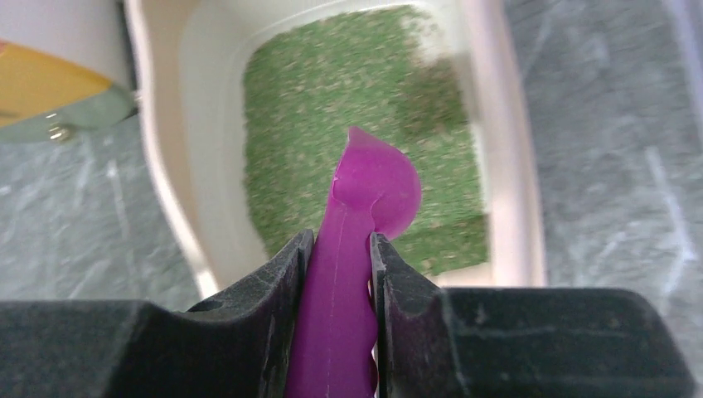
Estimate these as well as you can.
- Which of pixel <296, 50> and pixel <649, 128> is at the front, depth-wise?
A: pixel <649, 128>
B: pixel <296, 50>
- A
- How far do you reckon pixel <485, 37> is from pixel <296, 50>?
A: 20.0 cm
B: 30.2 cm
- A
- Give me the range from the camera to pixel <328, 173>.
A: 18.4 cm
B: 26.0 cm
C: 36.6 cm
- C
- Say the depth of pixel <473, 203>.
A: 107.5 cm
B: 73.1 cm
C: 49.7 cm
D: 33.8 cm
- D
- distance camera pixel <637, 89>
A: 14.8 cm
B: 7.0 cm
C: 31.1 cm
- C
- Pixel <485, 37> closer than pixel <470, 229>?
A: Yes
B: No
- A
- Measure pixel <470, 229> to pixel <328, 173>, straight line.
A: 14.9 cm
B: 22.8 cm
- A
